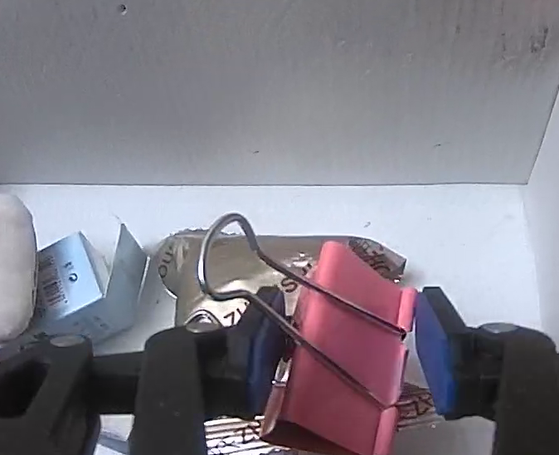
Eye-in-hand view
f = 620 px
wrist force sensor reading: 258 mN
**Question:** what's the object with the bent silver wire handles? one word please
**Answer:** clip

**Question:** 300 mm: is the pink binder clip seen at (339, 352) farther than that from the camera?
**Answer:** no

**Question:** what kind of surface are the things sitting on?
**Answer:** they're on the white floor of what looks like a box or bin.

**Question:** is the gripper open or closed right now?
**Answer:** it's partly open, with its jaws on either side of a pink object.

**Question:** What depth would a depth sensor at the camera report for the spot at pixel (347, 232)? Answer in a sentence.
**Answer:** The spot at pixel (347, 232) has a depth from the camera of 242 mm.

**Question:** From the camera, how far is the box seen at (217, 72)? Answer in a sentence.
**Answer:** Along the camera's viewing axis, the box seen at (217, 72) is 204 mm out.

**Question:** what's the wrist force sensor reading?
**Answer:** the wrist force sensor reads 258 mN.

